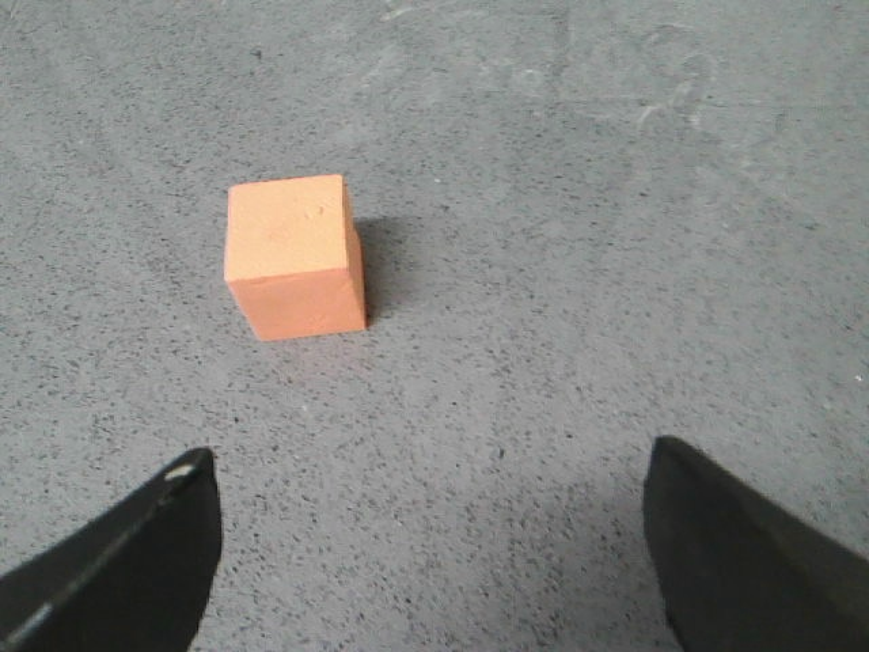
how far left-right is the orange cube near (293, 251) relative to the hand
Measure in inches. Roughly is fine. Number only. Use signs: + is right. -3
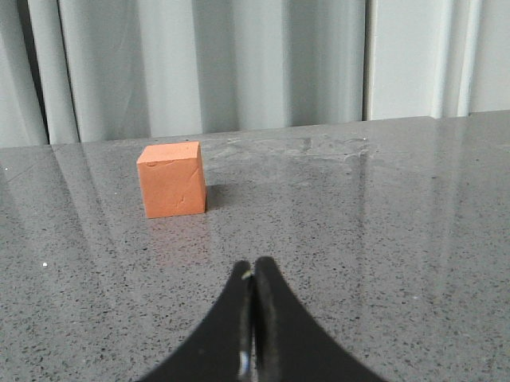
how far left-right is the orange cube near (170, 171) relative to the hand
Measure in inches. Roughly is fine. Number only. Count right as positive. -3
